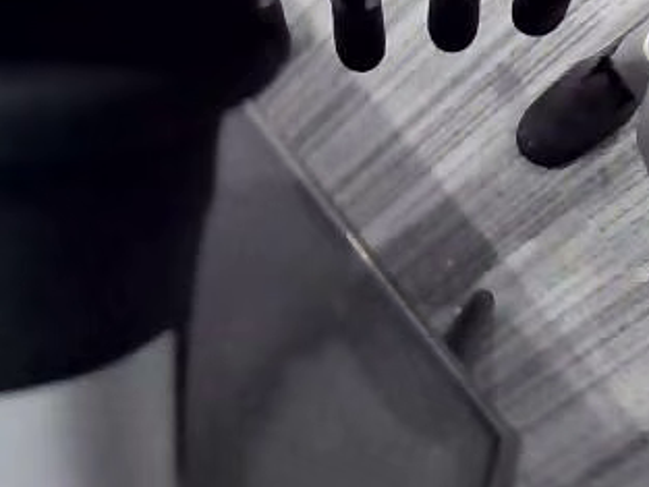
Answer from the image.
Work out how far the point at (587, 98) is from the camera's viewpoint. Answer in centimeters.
Somewhere near 48.9 cm.
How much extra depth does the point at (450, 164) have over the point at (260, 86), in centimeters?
57.3 cm, approximately.
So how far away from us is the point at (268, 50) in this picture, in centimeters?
It's about 6.0 cm away.
